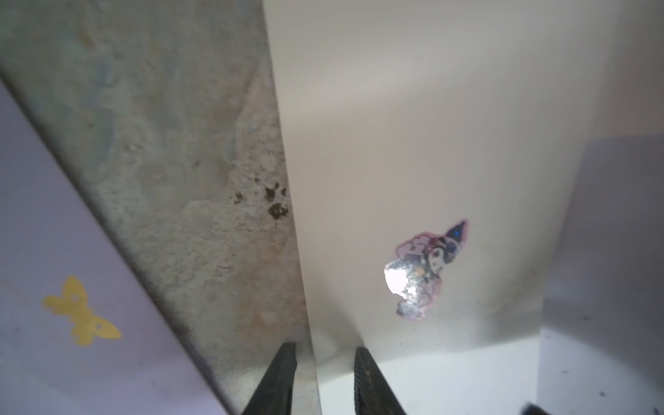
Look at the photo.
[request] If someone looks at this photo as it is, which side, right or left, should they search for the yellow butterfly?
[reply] Left
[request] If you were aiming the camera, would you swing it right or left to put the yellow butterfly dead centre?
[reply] Left
